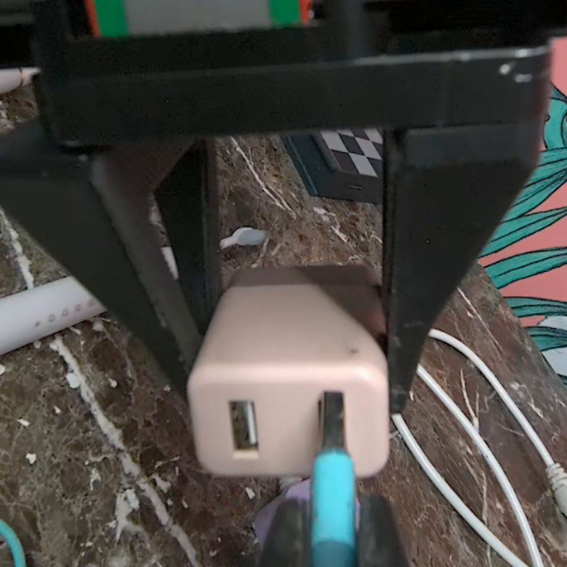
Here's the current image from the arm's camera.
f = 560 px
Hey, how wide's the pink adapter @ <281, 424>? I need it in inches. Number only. 1.5
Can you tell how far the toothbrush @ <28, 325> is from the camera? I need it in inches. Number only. 10.8
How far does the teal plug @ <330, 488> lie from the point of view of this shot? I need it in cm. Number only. 8.9
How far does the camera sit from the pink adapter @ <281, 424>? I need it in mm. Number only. 110
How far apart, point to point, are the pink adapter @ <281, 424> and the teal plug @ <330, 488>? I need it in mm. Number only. 24
